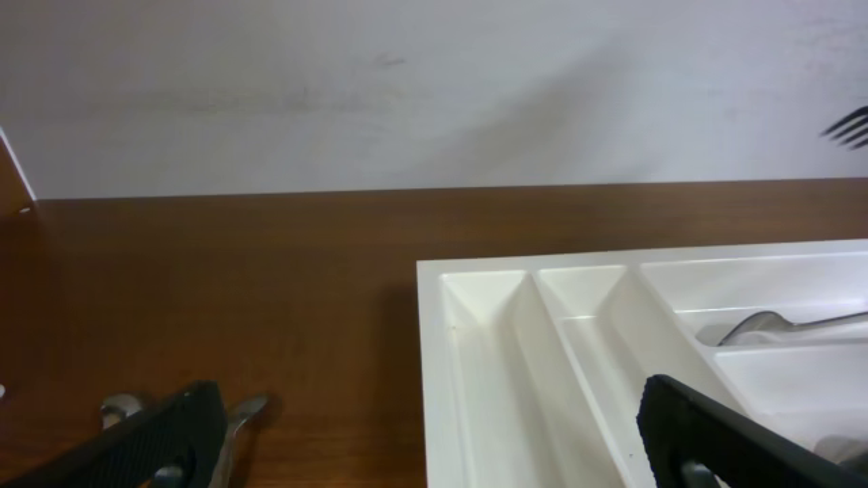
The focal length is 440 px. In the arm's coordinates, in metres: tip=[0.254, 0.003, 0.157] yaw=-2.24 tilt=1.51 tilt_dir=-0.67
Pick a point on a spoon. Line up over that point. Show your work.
Spoon: at (766, 320)
Going straight down, the gripper lands: below the image
Error right in the image ≈ 0.270 m
Error up in the image ≈ 0.215 m
Image right, in the arm's axes = (cos(yaw), sin(yaw)) = (cos(-2.24), sin(-2.24)) = (-0.620, -0.784)
Image up, in the arm's axes = (-sin(yaw), cos(yaw)) = (0.784, -0.620)
Move = error right × image right + error up × image up = 0.270 × (-0.620, -0.784) + 0.215 × (0.784, -0.620) = (0.001, -0.345) m
Goal = tip + move = (0.254, 0.003) + (0.001, -0.345) = (0.255, -0.342) m
Length of the move = √(0.001² + (-0.345)²) = 0.345 m
Already lined up (within 0.02 m)? 0.345 ≥ 0.02, so no
